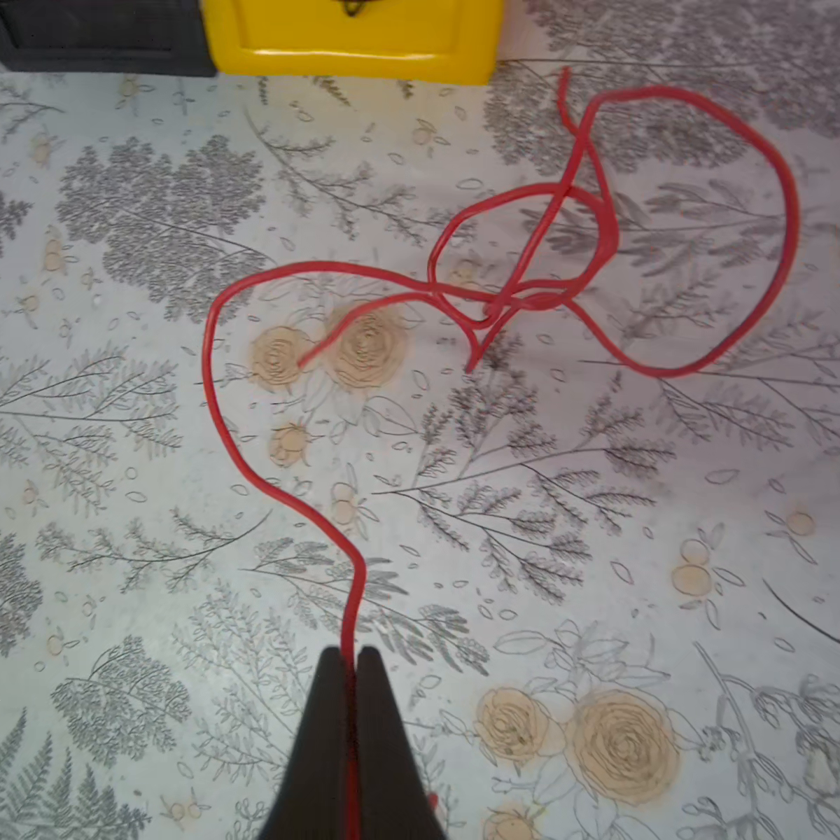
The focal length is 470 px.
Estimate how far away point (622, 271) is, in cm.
19.5
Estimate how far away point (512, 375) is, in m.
0.20
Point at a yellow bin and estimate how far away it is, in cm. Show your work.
Position in the image: (404, 39)
Edge pixels: (208, 42), (497, 42)
Size in the image = 497 - 208 = 289 px
Real size ≈ 11.9 cm
Distance = focal length × real size / size in the image = 470 × 11.9 / 289 = 19.4 cm
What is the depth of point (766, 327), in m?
0.18
